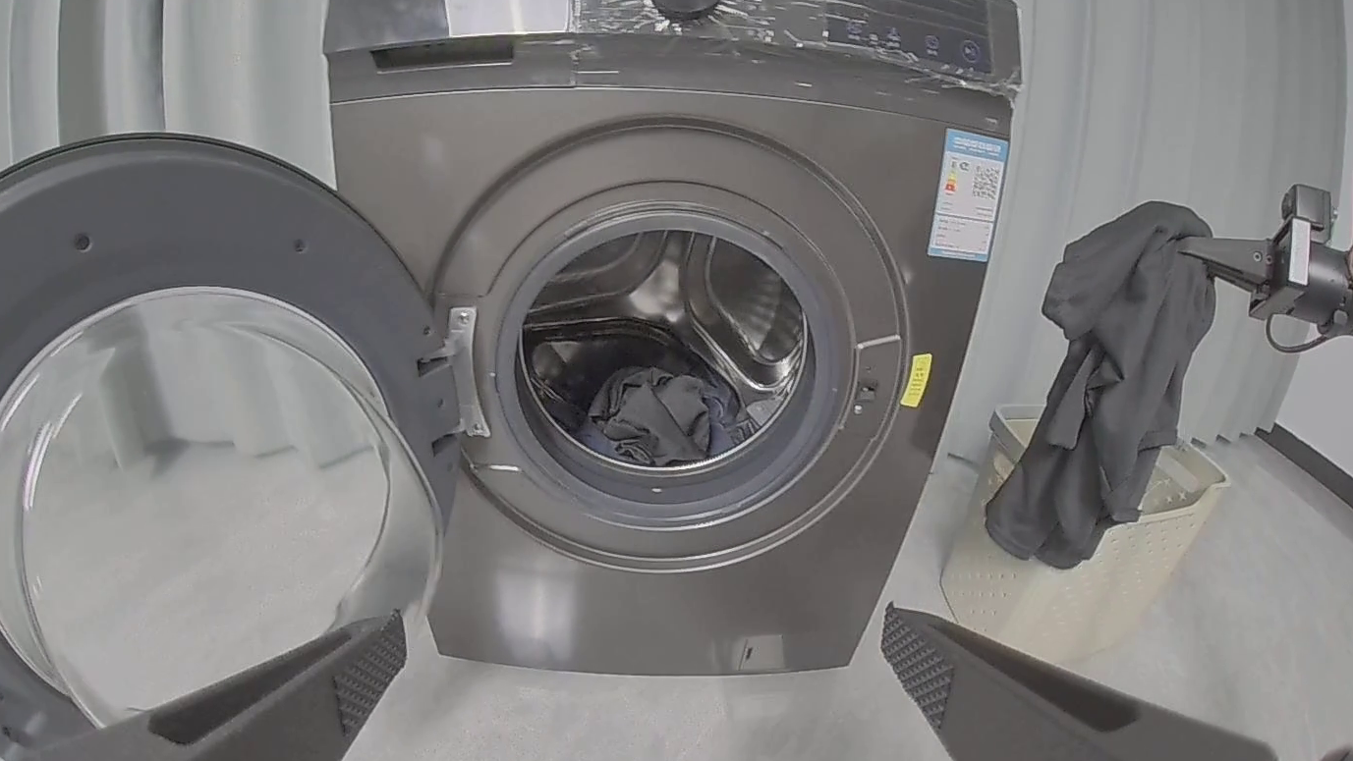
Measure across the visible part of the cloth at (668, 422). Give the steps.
Physical size ≈ 11.9 cm
Opposite edges: (660, 466), (679, 373)
Size in pixels = √((679 - 660)² + (466 - 373)²) = 95 px
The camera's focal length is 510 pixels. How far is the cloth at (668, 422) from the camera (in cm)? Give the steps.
Distance from the camera = focal length · physical size / size in pixels = 510 · 11.9 / 95 = 63.9 cm
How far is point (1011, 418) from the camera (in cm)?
68.9
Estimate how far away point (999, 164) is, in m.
0.367
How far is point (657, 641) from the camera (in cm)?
60.3
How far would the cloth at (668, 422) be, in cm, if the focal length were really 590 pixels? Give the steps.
Distance from the camera = focal length · physical size / size in pixels = 590 · 11.9 / 95 = 73.9 cm
